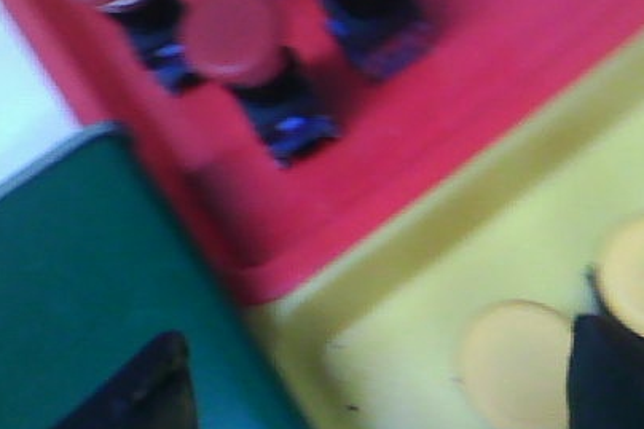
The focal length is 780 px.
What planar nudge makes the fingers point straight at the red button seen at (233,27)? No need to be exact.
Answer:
Left: 49 millimeters, up: 22 millimeters.
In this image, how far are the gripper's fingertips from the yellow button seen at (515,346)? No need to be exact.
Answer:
Around 115 millimeters.
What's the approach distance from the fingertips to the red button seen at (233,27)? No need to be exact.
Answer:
Around 172 millimeters.
